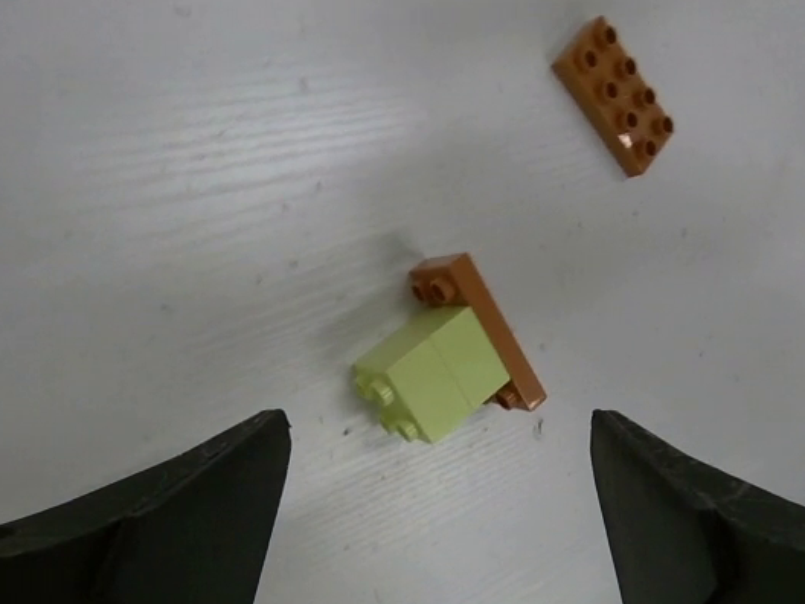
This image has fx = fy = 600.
Horizontal direction for moving the flat orange-brown studded brick located at (619, 93) to the thin orange-brown plastic plate located at (494, 325)? (left/right) left
Where is the small pale green plastic brick located at (421, 383) relative to the flat orange-brown studded brick located at (619, 93) in the image, left or right? left
Quick one: in the image, is the thin orange-brown plastic plate located at (494, 325) down or up from the flat orange-brown studded brick located at (619, 93)? down
